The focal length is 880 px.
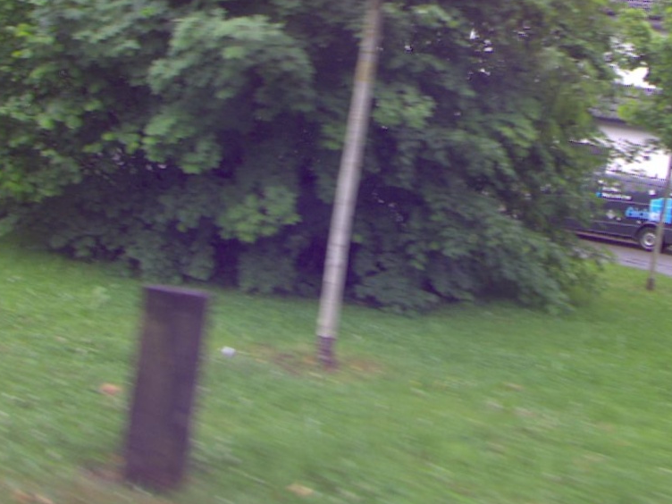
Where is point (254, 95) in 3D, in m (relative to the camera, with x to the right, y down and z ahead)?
(-0.91, -1.69, 9.80)

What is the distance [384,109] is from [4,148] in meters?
3.84

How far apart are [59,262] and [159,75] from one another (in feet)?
7.85

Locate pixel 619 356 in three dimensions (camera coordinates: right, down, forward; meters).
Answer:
(2.71, 0.95, 8.46)

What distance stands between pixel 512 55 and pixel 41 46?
528 centimetres

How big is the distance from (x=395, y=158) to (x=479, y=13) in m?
3.23

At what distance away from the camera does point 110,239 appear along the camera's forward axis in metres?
9.39

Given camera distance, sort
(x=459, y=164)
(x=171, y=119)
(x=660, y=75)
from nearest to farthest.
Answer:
(x=171, y=119)
(x=459, y=164)
(x=660, y=75)

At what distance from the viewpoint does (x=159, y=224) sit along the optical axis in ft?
30.8

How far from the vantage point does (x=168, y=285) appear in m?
8.78

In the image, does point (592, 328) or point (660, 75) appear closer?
point (592, 328)

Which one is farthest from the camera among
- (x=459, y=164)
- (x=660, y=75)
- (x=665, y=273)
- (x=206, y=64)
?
(x=665, y=273)

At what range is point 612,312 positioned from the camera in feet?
37.2

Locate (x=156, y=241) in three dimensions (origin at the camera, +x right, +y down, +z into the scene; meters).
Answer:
(-1.86, -0.11, 9.27)

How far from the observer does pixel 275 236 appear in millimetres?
8655

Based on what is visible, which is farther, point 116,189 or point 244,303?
point 116,189

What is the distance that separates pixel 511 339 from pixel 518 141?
2.23 meters

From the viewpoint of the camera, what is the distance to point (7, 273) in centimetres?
809

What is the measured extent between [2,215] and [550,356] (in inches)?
274

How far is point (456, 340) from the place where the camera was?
317 inches

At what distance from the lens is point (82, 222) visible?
9408 millimetres

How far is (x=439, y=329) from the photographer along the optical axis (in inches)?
331

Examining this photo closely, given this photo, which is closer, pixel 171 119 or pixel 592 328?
pixel 171 119
